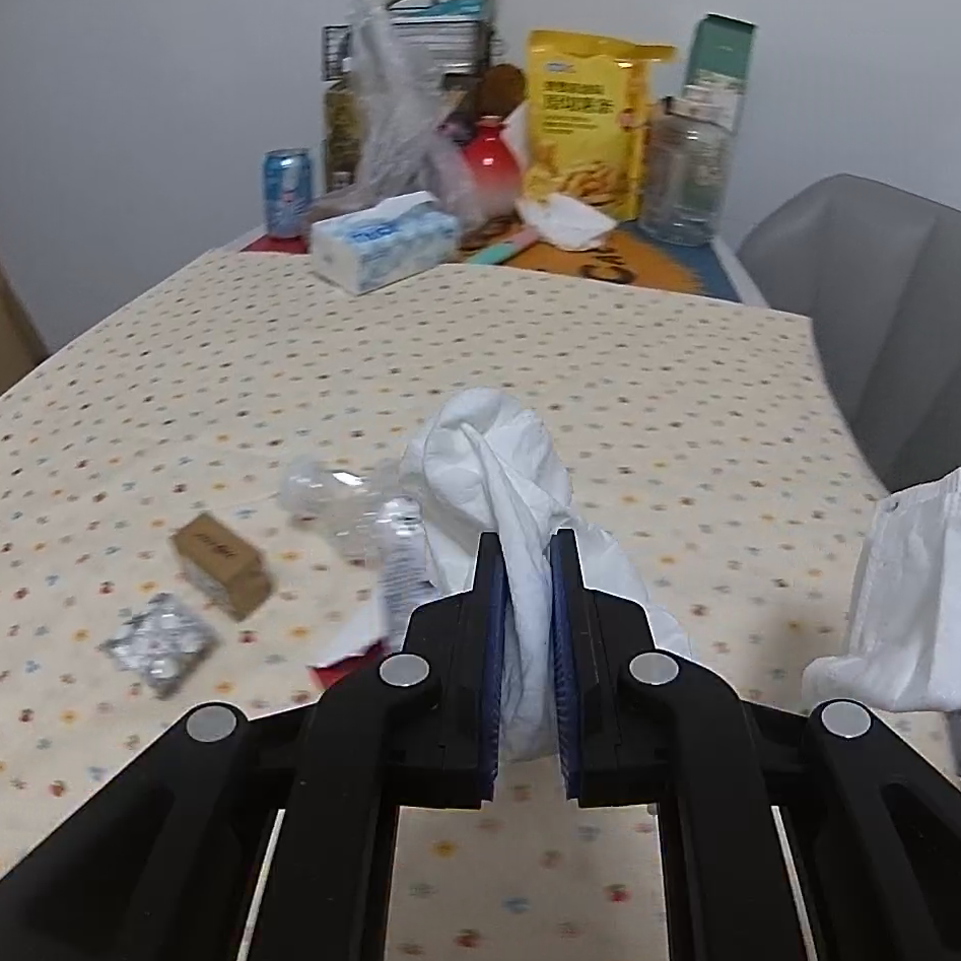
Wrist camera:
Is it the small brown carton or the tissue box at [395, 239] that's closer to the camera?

The small brown carton is nearer the lens.

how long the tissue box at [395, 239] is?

It measures roughly 16.1 centimetres.

